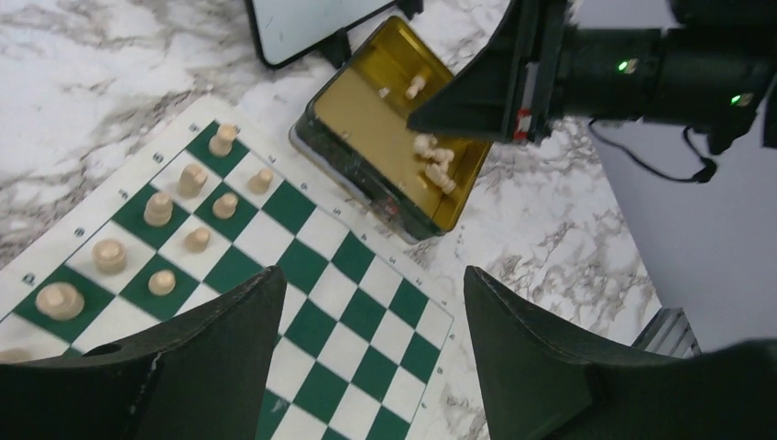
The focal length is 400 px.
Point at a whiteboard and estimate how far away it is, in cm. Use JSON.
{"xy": [295, 22], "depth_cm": 34.1}
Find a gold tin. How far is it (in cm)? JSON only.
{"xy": [346, 147], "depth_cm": 33.1}
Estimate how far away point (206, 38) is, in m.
0.34
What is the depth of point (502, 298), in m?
0.11
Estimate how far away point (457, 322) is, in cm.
41.9
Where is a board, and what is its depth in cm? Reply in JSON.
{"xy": [363, 357], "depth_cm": 34.9}
